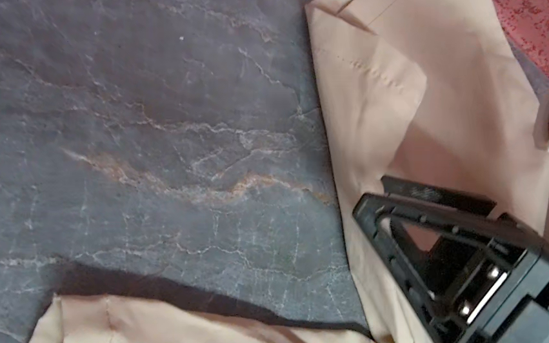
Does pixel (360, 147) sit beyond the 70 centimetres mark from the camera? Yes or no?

no

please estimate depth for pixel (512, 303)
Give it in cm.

19.7 centimetres

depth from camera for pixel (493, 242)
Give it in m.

0.200 metres

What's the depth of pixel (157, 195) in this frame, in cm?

23.8 centimetres

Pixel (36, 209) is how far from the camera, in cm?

20.6 centimetres

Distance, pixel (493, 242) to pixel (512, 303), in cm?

2.6 centimetres

